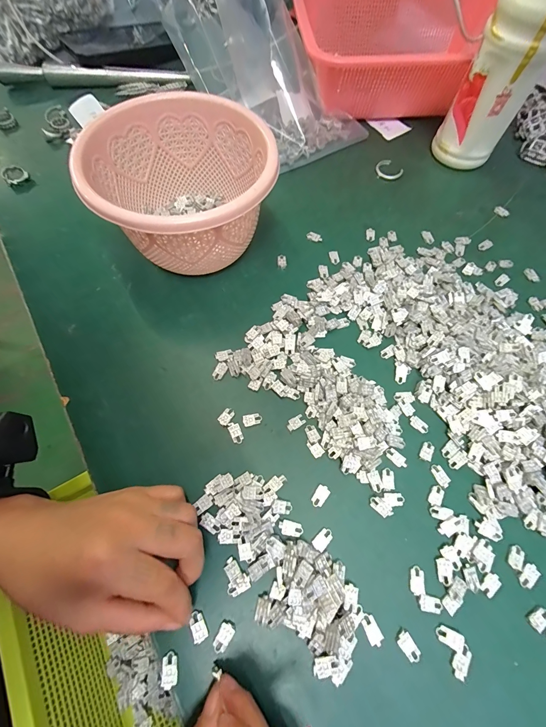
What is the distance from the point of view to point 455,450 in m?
0.228

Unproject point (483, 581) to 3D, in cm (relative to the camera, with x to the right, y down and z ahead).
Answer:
(13.5, 14.0, 19.6)

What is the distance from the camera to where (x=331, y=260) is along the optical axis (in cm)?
30.1

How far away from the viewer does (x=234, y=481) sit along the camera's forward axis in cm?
21.5

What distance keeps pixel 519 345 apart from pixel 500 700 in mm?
235

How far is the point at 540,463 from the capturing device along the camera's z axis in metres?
0.223

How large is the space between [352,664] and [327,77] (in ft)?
1.730

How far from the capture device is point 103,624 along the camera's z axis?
159mm

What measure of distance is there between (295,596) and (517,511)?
16.3cm

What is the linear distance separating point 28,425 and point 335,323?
0.239 m

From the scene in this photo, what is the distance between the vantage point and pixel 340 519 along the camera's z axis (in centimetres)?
20.9

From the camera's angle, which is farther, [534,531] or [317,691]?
[534,531]

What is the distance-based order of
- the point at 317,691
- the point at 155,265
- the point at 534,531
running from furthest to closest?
the point at 155,265
the point at 534,531
the point at 317,691

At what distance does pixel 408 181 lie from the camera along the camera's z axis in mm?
356

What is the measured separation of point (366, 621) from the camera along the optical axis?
0.186 metres

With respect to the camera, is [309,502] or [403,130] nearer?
[309,502]

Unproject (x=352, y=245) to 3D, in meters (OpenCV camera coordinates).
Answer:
(0.080, -0.120, 0.310)

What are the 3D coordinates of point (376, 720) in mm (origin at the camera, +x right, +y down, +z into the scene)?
(57, 198, 169)

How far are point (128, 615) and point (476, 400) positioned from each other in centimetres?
26.9

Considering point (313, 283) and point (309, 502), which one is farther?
point (313, 283)

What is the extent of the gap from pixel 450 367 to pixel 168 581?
24.0 centimetres

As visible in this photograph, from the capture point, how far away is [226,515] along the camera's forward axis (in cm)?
20.4

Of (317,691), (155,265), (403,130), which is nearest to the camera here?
(317,691)
